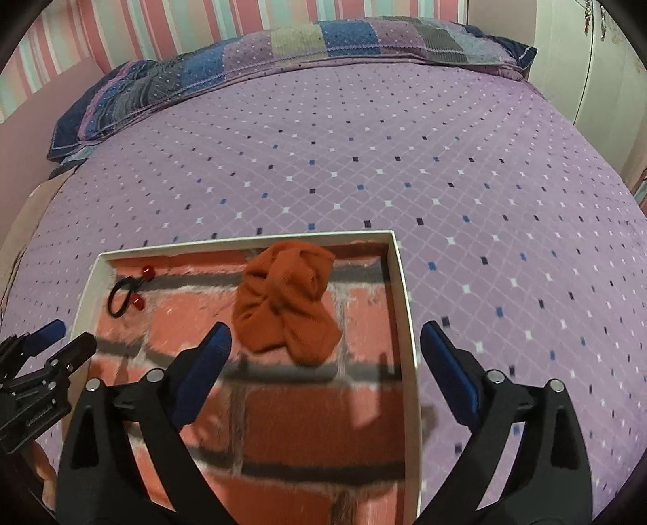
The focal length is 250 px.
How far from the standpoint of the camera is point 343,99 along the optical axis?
41.0 cm

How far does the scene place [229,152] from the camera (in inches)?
13.33

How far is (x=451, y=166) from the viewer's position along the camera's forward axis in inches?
10.61

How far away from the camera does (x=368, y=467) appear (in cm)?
12.3

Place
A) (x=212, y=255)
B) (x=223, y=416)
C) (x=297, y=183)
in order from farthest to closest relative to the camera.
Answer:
(x=297, y=183), (x=212, y=255), (x=223, y=416)

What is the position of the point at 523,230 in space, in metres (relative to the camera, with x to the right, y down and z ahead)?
(0.216, -0.029, 0.205)

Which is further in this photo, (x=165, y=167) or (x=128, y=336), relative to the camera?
(x=165, y=167)

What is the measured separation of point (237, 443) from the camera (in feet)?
0.450

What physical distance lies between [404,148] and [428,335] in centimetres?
27.0

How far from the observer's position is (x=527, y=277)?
178mm

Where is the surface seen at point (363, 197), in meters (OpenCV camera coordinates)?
(0.042, -0.062, 0.253)

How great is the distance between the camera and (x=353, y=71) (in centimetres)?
52.6

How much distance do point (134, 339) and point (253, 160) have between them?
0.266 meters

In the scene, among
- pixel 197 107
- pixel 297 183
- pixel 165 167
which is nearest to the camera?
pixel 297 183

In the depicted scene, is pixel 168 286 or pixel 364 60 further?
pixel 364 60

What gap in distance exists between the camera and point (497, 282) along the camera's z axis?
0.182 m

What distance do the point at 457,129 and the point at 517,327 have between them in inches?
12.40

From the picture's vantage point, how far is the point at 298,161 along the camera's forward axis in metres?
0.299

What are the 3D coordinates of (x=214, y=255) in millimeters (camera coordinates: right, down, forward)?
(-98, -2, 213)

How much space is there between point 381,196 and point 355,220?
1.71 inches

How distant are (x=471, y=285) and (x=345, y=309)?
0.364 feet

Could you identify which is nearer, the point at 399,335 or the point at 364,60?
the point at 399,335

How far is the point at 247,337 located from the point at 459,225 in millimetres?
215

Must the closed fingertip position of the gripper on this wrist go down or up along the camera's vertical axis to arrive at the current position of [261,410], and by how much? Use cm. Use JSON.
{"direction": "down", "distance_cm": 7.4}

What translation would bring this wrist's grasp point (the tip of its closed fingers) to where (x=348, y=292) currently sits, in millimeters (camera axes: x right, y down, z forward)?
(19, -8, 68)

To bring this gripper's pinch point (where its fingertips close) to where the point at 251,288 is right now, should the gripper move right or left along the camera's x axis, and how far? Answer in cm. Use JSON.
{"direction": "left", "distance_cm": 5.2}

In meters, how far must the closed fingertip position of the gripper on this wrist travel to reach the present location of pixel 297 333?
0.037
